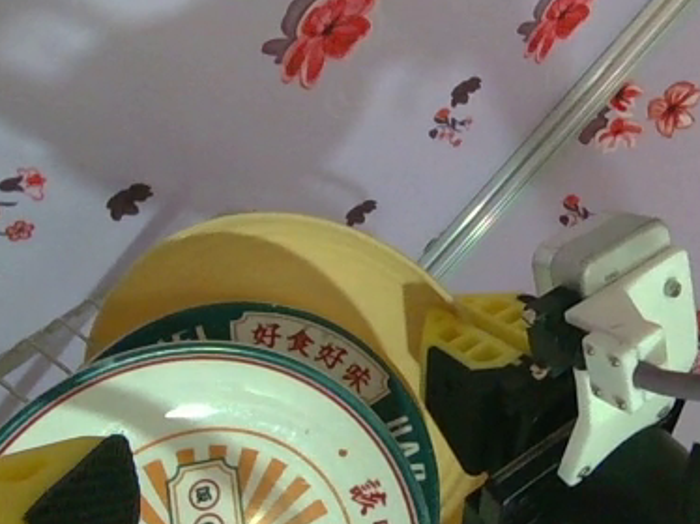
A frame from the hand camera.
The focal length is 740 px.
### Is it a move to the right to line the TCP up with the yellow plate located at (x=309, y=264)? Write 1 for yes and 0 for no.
0

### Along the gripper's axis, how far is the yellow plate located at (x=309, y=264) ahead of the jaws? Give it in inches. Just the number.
8.3

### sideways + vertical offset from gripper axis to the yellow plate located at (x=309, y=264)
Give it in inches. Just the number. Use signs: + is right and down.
[-1.9, 4.6]

